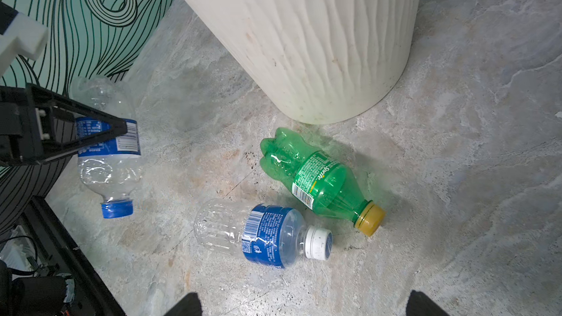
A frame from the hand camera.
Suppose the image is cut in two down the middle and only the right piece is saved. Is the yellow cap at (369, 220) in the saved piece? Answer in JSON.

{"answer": "yes"}

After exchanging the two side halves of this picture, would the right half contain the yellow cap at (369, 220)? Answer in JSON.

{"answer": "no"}

